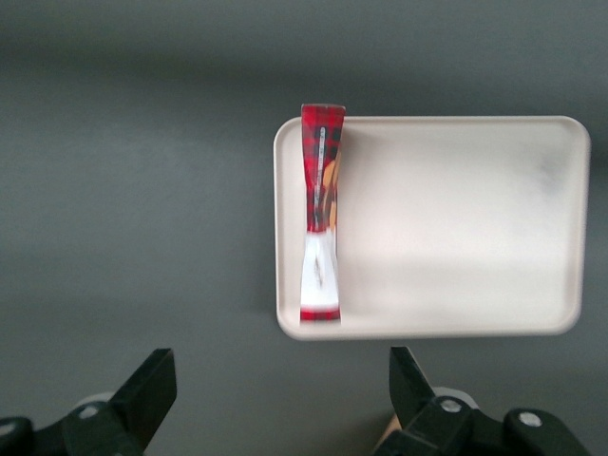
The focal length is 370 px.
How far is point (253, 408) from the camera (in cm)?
47.7
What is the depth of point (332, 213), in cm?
36.2
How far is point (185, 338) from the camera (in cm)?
46.7
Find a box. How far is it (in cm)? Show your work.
Position in the image: (320, 214)
Opposite edges: (321, 321), (323, 105)
Apparent span = √((323 − 321)² + (321 − 105)²) = 216 px
Real span ≈ 20.5 cm
Distance from the camera = focal length × real span ÷ apparent span = 370 × 20.5 ÷ 216 = 35.1 cm
